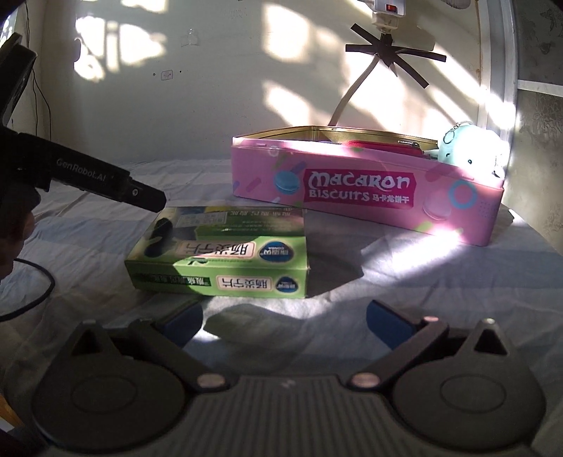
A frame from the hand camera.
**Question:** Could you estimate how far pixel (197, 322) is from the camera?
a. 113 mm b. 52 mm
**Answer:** a

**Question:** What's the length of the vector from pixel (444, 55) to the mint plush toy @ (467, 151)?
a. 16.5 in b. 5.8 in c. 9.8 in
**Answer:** a

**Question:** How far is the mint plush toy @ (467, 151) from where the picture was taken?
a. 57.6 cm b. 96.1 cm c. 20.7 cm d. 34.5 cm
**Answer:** c

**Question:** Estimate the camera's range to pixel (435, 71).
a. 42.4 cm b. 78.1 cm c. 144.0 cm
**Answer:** a

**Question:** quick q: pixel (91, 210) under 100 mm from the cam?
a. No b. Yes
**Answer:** a

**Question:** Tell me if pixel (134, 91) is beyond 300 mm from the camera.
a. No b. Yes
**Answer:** b

